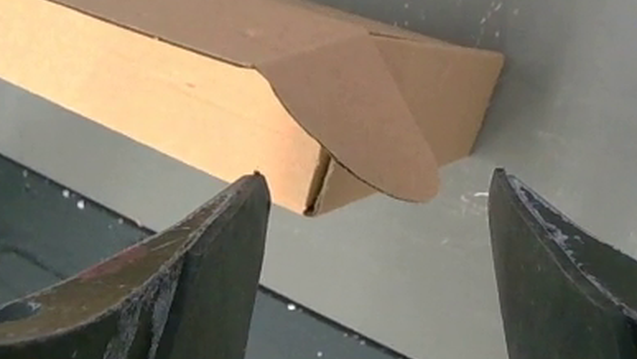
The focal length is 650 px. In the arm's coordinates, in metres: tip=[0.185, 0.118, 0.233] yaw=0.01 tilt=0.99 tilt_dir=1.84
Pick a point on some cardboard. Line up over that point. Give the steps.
Cardboard: pixel (114, 56)
Going straight down, the gripper lands at: (409, 181)
Error right in the picture ~ -0.111 m
Error up in the picture ~ 0.039 m
Picture right, in the arm's axes = (cos(yaw), sin(yaw)) = (cos(0.01), sin(0.01)) = (1.000, 0.010)
Picture up, in the arm's axes = (-sin(yaw), cos(yaw)) = (-0.010, 1.000)
Move = error right * picture right + error up * picture up = -0.111 * (1.000, 0.010) + 0.039 * (-0.010, 1.000) = (-0.111, 0.038) m
Target = tip + move = (0.185, 0.118) + (-0.111, 0.038) = (0.074, 0.156) m
Distance to move = sqrt((-0.111)**2 + 0.038**2) = 0.117 m
Lined up to begin with (within 0.02 m)? 0.117 >= 0.02, so no
